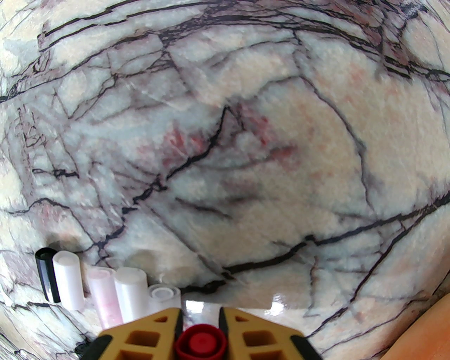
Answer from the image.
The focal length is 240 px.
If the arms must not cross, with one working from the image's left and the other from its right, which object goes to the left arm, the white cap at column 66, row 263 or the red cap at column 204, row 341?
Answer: the white cap
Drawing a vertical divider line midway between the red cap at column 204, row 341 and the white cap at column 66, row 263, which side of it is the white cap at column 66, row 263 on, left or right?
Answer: left
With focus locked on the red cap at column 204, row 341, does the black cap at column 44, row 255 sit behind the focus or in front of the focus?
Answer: behind the focus
